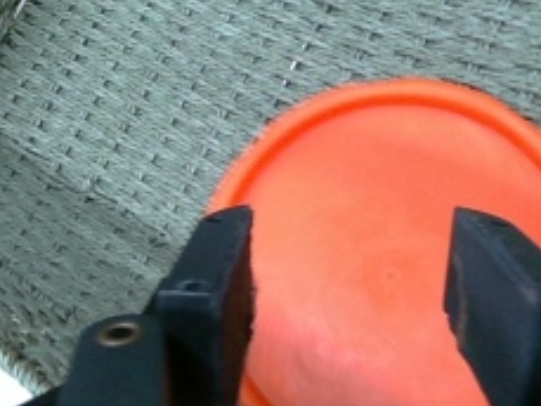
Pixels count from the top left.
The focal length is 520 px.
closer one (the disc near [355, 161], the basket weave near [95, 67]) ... The disc
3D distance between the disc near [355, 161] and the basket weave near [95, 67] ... 0.170 m
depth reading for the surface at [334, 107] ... 0.206 m
